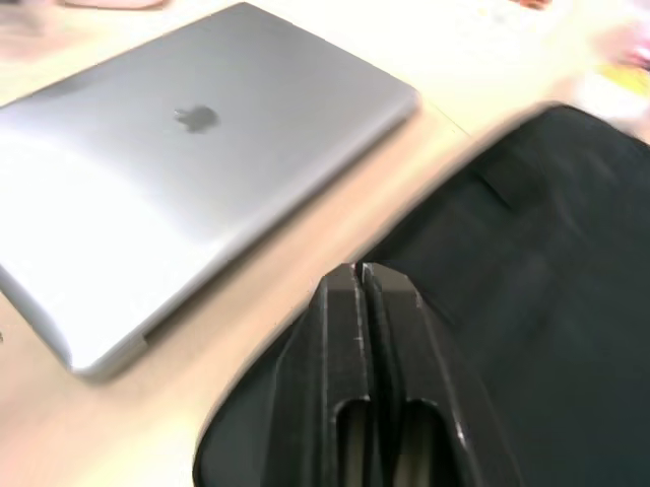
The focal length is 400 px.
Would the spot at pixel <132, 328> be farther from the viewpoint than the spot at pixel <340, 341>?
Yes.
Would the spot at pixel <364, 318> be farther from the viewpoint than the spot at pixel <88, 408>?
No.
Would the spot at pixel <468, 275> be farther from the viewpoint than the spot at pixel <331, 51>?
No.
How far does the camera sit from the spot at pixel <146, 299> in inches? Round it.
8
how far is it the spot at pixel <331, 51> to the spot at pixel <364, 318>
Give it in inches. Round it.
13
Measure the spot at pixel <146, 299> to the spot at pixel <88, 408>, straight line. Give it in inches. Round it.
2
